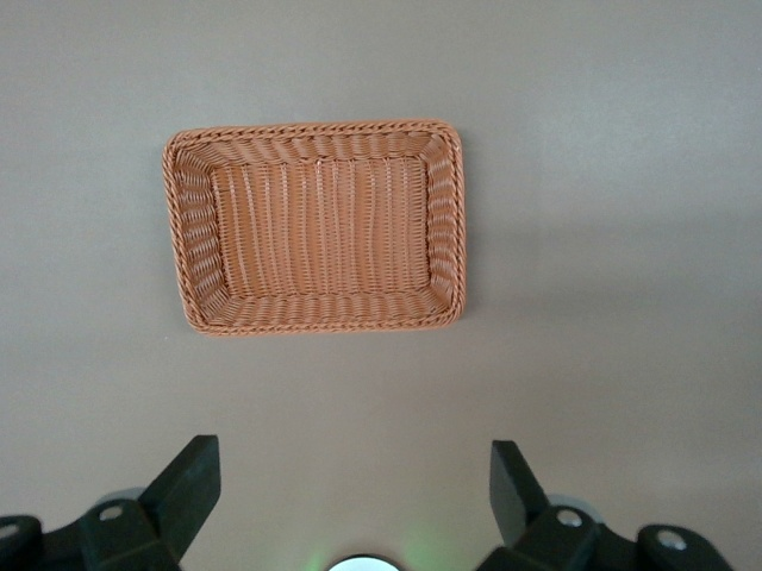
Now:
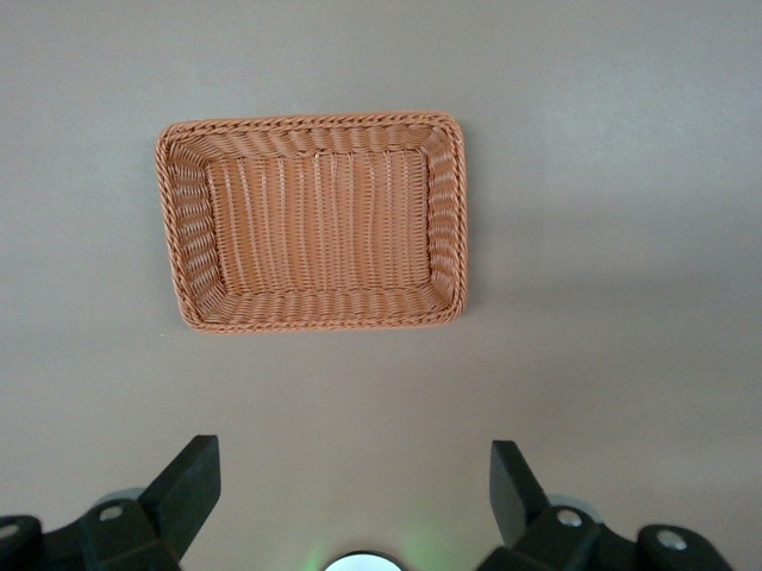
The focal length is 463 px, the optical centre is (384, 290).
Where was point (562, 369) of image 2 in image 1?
[560, 371]
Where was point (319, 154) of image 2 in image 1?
[321, 160]
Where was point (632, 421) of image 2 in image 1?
[630, 423]
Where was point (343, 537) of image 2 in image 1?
[344, 539]
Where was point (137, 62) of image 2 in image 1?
[145, 73]
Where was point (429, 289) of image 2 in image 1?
[428, 292]
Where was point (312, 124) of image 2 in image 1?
[314, 131]
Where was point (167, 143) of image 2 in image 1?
[174, 150]
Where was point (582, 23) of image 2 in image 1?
[576, 34]
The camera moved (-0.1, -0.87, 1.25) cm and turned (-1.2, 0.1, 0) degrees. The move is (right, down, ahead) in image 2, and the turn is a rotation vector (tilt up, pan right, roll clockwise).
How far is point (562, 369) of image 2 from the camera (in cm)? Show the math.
Match in image 1: (560, 371)
Lens distortion: small
Corrected for the turn = (560, 371) rotated by (1.2, -0.1, 0) degrees = (558, 361)
Shift in y = 361 - 369 = -8 px, too small to triangulate
Estimated depth ≈ 64.0 cm
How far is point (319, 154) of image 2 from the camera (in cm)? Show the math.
Match in image 1: (321, 160)
Lens distortion: small
Corrected for the turn = (321, 160) rotated by (1.2, -0.1, 0) degrees = (320, 149)
Shift in y = 149 - 154 = -5 px, too small to triangulate
Estimated depth ≈ 56.3 cm
